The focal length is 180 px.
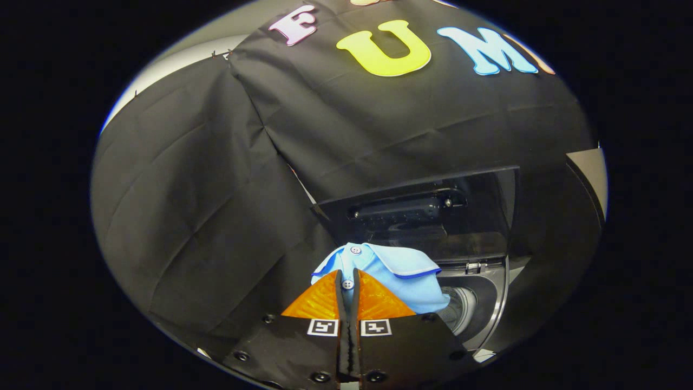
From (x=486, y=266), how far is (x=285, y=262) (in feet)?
2.339

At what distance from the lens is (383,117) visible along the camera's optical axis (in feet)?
1.839

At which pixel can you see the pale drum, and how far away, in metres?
(460, 309), 0.254 metres

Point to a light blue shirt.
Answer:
[390,273]

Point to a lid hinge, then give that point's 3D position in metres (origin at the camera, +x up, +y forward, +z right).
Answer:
[474,266], at (-0.138, 0.252, 0.227)

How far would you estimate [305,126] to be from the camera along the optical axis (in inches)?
24.11

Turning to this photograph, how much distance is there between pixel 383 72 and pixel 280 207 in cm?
71.0

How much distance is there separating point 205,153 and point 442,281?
2.850 ft

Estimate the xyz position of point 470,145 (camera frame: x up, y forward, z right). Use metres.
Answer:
(0.236, 0.514, 0.436)

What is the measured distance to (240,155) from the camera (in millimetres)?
575

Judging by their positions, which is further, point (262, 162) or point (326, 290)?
point (262, 162)

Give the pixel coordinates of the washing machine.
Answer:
(487, 303)

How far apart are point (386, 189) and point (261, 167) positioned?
55.6 centimetres

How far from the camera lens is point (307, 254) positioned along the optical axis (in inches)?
28.98

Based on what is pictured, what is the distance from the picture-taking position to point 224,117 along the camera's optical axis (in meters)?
0.524

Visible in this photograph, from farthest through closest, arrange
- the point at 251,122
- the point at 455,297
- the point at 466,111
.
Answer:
the point at 251,122 → the point at 466,111 → the point at 455,297

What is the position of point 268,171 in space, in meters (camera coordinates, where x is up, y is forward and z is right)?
(0.140, 0.643, -0.330)

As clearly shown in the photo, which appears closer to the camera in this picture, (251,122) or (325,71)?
(325,71)

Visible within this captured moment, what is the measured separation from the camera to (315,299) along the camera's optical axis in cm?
9.3

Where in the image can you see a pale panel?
(590, 168)

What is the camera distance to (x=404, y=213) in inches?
10.62

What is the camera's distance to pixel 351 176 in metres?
0.709
